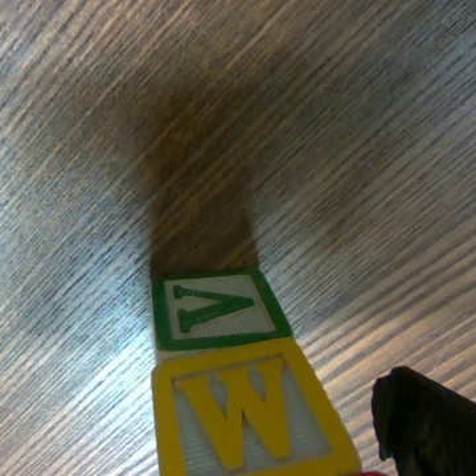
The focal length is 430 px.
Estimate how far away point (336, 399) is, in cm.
14.4
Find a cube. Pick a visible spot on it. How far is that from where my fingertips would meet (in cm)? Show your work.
Where the fingertips would meet: pixel (176, 390), depth ≈ 9.5 cm
Cube: pixel (249, 421), depth ≈ 7.2 cm
Forward = object depth − fingertip depth = 7.2 − 9.5 = -2.3 cm
Right of the fingertips ≈ 1.3 cm
Down from the fingertips ≈ -0.3 cm
Distance = √(forward² + right² + down²) = √((-2.3)² + 1.3² + (-0.3)²) = 2.7 cm
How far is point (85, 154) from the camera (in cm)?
9.7
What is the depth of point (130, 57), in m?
0.089
